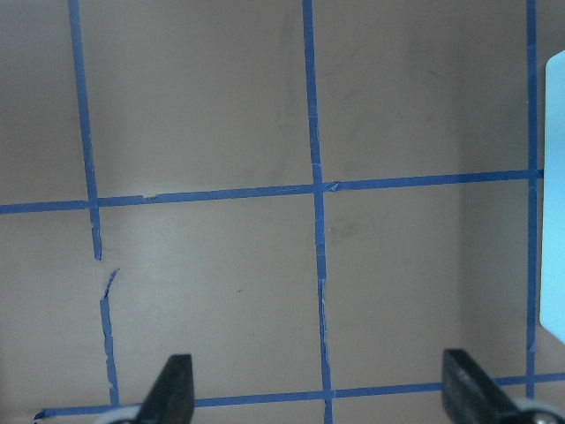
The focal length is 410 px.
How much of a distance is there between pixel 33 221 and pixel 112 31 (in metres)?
0.222

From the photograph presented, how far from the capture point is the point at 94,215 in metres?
0.446

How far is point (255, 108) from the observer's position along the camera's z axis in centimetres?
43.6

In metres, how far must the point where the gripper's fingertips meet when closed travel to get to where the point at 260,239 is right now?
0.297

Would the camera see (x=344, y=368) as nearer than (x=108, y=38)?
No

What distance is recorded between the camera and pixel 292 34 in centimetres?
42.7

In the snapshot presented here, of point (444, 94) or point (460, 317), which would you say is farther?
point (460, 317)

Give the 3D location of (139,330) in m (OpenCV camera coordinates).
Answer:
(-0.168, 0.138, 0.462)

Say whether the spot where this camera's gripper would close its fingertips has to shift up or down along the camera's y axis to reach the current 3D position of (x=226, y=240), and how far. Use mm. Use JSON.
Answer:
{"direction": "up", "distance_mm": 25}

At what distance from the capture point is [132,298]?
18.03 inches

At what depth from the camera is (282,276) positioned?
0.458 metres

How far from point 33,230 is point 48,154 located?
0.086m

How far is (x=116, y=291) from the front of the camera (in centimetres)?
45.7

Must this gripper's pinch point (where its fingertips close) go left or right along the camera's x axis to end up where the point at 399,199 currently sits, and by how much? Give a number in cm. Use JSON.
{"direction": "right", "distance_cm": 11.2}

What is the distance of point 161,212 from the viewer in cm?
44.7

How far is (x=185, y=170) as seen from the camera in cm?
44.2

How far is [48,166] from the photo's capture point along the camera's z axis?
1.442ft

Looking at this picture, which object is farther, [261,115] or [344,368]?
[344,368]

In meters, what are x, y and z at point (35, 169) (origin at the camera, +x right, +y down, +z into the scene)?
(-0.272, -0.043, 0.440)

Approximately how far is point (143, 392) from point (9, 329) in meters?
0.168

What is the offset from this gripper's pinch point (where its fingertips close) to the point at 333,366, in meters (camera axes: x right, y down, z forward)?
(0.042, 0.121, 0.311)

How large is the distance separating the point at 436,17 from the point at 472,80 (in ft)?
0.252

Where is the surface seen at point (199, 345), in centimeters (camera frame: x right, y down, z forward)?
(-10.1, 15.6, 46.5)

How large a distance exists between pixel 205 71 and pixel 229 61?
2.8 centimetres

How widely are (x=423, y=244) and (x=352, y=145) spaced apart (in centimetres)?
13.6
